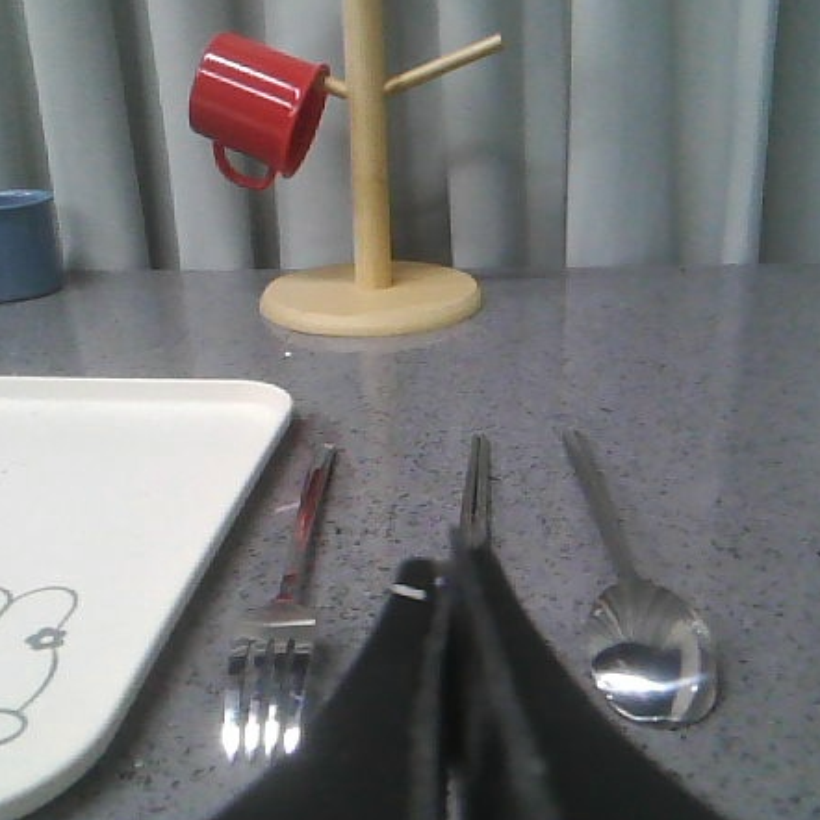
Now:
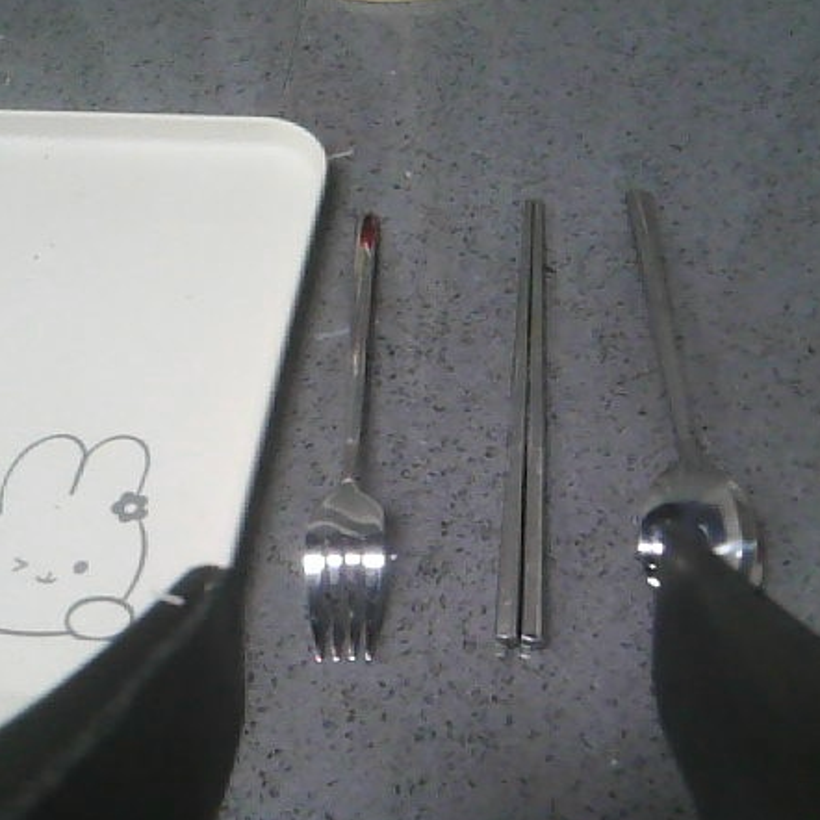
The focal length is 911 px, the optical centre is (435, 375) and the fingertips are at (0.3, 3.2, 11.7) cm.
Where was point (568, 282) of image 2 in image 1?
[512, 486]
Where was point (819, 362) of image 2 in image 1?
[754, 536]
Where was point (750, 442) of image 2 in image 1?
[696, 590]
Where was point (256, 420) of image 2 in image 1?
[191, 571]
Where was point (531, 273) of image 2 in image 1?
[476, 475]
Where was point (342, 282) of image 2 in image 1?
[296, 488]
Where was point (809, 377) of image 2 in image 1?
[747, 546]
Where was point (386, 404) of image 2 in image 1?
[329, 566]
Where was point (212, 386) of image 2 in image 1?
[154, 552]
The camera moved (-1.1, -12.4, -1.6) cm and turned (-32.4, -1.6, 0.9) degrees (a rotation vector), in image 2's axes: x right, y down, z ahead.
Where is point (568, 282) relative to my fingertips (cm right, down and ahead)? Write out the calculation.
Match in image 1: (512, 486)
Lens distortion: small
With the camera's turn undone = (512, 486) rotated by (32.4, 1.6, -0.9) degrees = (545, -61)
Shift in y = -61 - 282 = -343 px
Pixels from centre = -61 - 375 = -436 px
Depth = (focal length * move down - pixels from centre * move ahead) / shift = (911 * (-12.4) - (-436) * (-1.6)) / (-343) = (-11296.4 - 697.6) / (-343) = -11994 / (-343) = 35.0 cm
Right of the camera = (x - centre x) * depth / focal length = (568 - 435) * 35.0 / 911 = 5.1 cm
Down from the camera = (y - centre y) * depth / focal length = (282 - 375) * 35.0 / 911 = -3.6 cm
Offset = (right, down, depth) - fingertips = (5.1, -3.6, 35.0) - (0.3, 3.2, 11.7) = (4.8, -6.8, 23.3) cm
If I closed now, would that point be between the fingertips? no
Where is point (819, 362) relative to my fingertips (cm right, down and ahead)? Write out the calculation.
Match in image 1: (754, 536)
Lens distortion: small
With the camera's turn undone = (754, 536) rotated by (32.4, 1.6, -0.9) degrees = (804, -7)
Shift in y = -7 - 362 = -369 px
Pixels from centre = -7 - 375 = -382 px
Depth = (focal length * move down - pixels from centre * move ahead) / shift = (911 * (-12.4) - (-382) * (-1.6)) / (-369) = (-11296.4 - 611.2) / (-369) = -11907.6 / (-369) = 32.3 cm
Right of the camera ≈ 13.4 cm
Down from the camera ≈ -0.5 cm
Offset = (right, down, depth) - fingertips = (13.4, -0.5, 32.3) - (0.3, 3.2, 11.7) = (13.1, -3.7, 20.6) cm
If I closed now, would that point be between the fingertips? no
